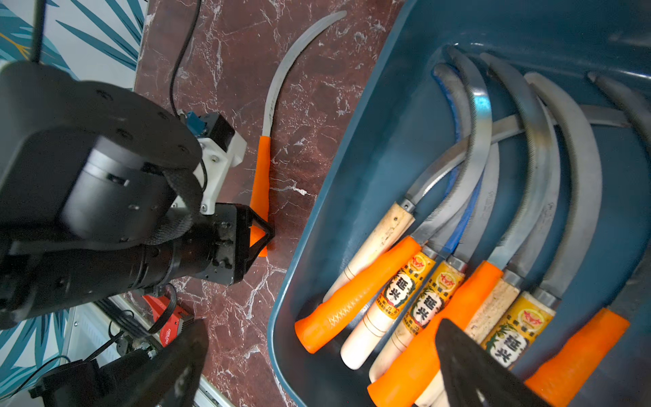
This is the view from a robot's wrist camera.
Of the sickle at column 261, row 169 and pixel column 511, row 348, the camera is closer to pixel column 511, row 348.
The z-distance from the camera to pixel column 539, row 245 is 7.0 inches.
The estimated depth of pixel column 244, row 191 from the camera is 12.7 inches.
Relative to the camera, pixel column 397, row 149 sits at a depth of 9.1 inches.
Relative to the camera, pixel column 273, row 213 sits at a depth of 11.8 inches.
